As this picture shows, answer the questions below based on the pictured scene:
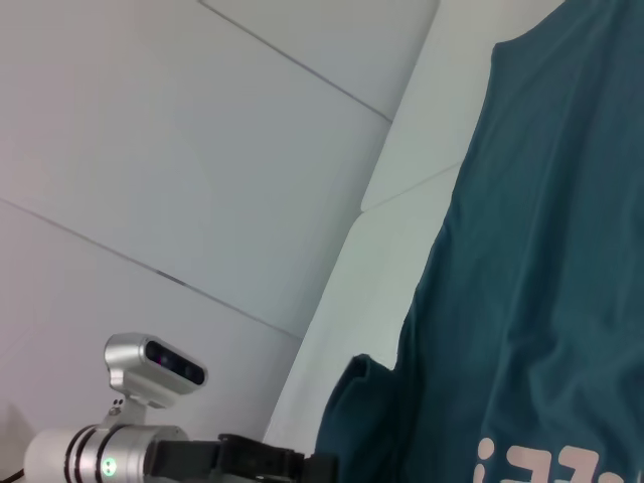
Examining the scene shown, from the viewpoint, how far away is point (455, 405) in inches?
17.57

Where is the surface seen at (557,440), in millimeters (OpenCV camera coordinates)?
(129, 110, 346)

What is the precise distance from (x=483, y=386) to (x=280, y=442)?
44.8cm

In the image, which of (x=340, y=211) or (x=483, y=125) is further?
(x=340, y=211)

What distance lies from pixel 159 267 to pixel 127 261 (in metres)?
0.046

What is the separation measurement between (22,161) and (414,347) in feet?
1.991

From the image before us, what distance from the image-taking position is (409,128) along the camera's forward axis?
36.52 inches

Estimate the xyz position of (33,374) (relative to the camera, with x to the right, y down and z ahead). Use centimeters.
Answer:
(-40.4, 17.8, 84.5)

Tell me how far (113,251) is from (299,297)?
29.0 centimetres

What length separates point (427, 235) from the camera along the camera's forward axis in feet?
2.202

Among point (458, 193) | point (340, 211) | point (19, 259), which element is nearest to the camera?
point (458, 193)

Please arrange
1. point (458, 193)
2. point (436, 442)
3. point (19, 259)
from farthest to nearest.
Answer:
point (19, 259) > point (458, 193) > point (436, 442)

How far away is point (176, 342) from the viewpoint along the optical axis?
915mm

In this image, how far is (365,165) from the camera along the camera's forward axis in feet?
3.375

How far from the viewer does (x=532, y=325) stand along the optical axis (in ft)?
1.331

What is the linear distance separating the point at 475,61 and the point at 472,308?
1.372ft

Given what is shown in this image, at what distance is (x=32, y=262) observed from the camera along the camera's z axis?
0.846m

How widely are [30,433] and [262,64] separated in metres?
0.634

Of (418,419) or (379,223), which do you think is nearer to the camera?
(418,419)

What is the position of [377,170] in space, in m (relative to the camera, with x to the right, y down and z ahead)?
(0.080, -0.120, 0.982)

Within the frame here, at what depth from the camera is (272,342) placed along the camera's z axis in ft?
3.155

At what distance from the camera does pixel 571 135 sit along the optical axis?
479 mm

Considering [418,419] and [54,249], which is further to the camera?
[54,249]
